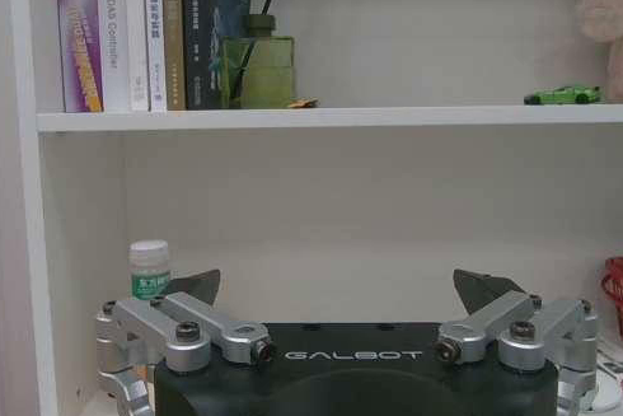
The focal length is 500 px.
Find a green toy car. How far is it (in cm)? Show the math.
Location: (562, 94)
Edge pixels: (527, 96), (600, 96)
Span in pixels = 600 - 527 = 73 px
Real span ~ 7.5 cm
Distance = focal length * real span / span in pixels = 500 * 7.5 / 73 = 51.4 cm
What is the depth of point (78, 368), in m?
0.570
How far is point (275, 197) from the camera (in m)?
0.745
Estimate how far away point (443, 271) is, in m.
0.748
